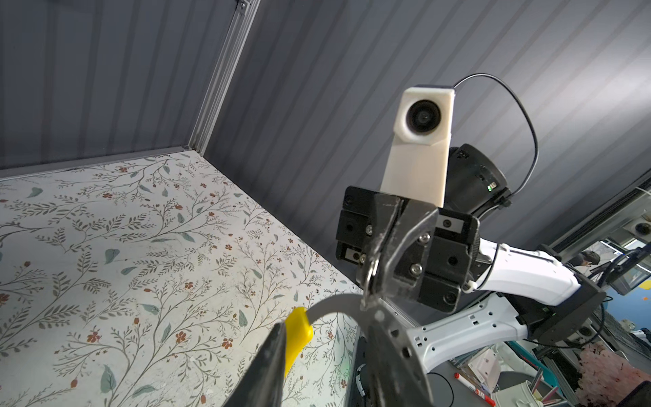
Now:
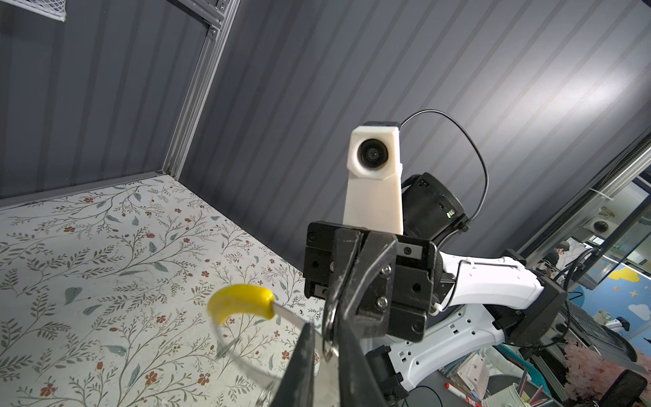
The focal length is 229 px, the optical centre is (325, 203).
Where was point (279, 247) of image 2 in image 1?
[297, 228]
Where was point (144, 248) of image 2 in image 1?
[173, 218]
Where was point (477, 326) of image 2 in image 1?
[499, 319]
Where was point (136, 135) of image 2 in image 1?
[166, 109]
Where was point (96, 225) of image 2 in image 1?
[130, 193]
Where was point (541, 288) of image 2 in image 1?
[578, 285]
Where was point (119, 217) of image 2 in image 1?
[150, 187]
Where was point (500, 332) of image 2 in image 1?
[524, 327]
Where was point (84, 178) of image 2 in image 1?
[119, 149]
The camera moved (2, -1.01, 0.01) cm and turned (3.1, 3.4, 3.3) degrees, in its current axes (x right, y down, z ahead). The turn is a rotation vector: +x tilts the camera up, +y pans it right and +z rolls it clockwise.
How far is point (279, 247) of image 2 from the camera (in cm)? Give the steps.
In image 1: (297, 228)
Lens distortion: small
Without the rotation = (297, 228) rotated by (-3.1, -3.4, -3.3) degrees = (285, 243)
Shift in x = 285 - 279 = 6 px, too small to triangulate
Estimated depth ≈ 78.1 cm
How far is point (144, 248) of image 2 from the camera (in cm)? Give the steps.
In image 1: (173, 218)
Lens distortion: small
Without the rotation = (173, 218) rotated by (-3.1, -3.4, -3.3) degrees = (153, 241)
Shift in x = 153 - 144 = 9 px, too small to triangulate
Estimated depth ≈ 49.8 cm
